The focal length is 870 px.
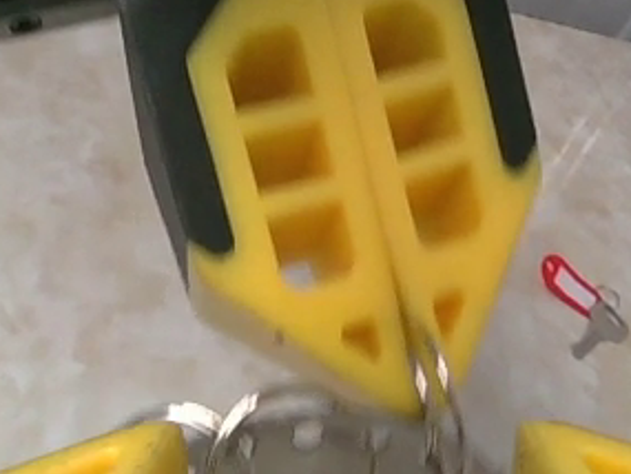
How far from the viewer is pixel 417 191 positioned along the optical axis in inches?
4.73

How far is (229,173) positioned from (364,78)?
0.02 meters

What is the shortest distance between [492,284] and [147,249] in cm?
32.6

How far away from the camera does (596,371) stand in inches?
19.00

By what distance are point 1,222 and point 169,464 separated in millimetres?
347

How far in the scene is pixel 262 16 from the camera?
0.363 ft

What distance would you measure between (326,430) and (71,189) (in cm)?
17.1

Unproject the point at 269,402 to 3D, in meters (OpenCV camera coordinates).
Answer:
(-0.020, 0.071, 0.392)

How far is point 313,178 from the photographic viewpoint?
0.397 feet

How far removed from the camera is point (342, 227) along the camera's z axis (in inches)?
4.58

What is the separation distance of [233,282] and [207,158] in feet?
0.05

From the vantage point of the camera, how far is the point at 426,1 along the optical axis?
11.5cm

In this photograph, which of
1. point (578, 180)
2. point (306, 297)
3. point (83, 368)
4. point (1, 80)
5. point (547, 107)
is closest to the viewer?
point (306, 297)

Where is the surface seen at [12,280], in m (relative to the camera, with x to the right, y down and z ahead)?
(-0.133, 0.018, 0.391)

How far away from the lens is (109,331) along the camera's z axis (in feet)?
1.28

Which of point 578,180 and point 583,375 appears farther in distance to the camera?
point 578,180

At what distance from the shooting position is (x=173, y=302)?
0.41m

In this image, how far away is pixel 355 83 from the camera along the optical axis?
0.11m

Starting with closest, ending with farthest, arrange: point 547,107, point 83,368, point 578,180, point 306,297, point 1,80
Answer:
point 306,297
point 83,368
point 1,80
point 578,180
point 547,107

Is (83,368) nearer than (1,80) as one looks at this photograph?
Yes

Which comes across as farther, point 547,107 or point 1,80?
point 547,107

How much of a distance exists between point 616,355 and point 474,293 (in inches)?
16.16

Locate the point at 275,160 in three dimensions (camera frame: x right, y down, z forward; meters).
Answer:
(-0.005, -0.010, 0.117)
